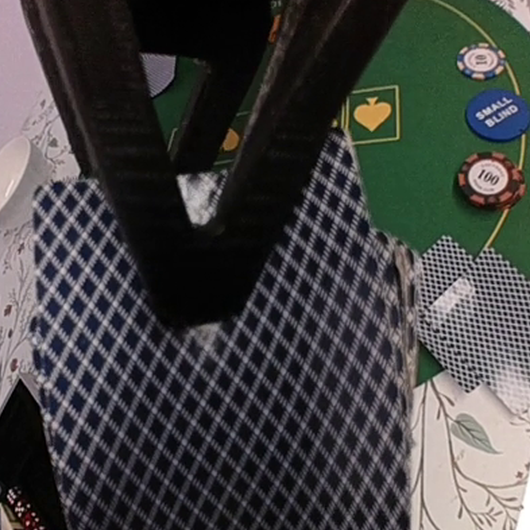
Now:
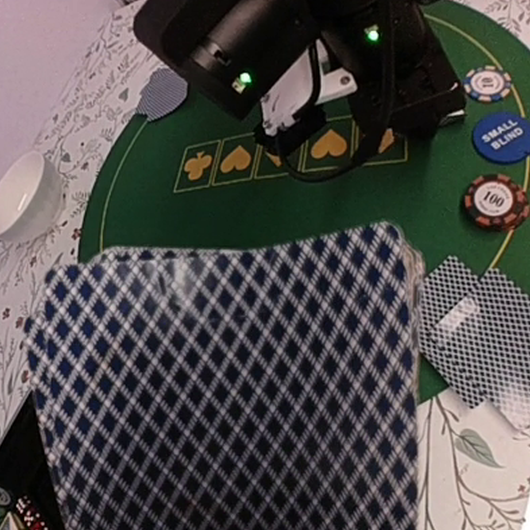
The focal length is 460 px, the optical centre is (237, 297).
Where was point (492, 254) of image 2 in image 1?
[487, 233]
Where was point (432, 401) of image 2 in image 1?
[426, 384]
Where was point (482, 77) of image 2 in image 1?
[475, 54]
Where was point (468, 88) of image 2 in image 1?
[461, 65]
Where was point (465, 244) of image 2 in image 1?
[460, 224]
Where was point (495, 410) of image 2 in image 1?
[492, 394]
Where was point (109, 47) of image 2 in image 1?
hidden
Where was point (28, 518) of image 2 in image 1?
[19, 509]
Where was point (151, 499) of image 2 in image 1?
moved
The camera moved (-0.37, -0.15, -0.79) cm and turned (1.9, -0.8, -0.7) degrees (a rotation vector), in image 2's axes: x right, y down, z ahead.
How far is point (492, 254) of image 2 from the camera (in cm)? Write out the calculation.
In image 1: (487, 233)
Lens distortion: too large to triangulate
Depth ≈ 26.4 cm
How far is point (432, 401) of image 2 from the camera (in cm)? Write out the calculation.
In image 1: (426, 384)
Lens distortion: too large to triangulate
Depth ≈ 25.5 cm
